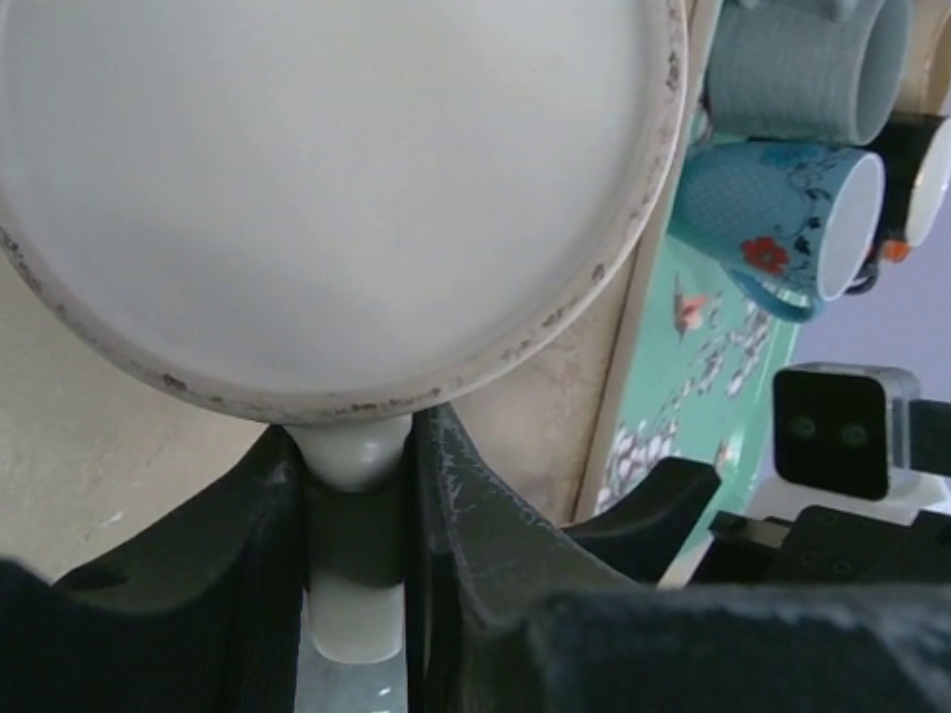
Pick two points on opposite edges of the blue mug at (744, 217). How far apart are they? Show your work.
Actual span ≈ 11.1 cm
Edge pixels: (676, 202), (870, 245)
Apparent span = sqrt((870 - 676)^2 + (245 - 202)^2) = 199 px
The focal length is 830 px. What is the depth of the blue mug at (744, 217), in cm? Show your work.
Depth = focal length * actual span / apparent span = 830 * 11.1 / 199 = 46.3 cm
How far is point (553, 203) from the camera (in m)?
0.104
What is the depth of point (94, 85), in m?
0.098
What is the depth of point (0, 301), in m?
0.233
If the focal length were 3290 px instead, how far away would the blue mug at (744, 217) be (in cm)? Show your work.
Depth = focal length * actual span / apparent span = 3290 * 11.1 / 199 = 183.5 cm
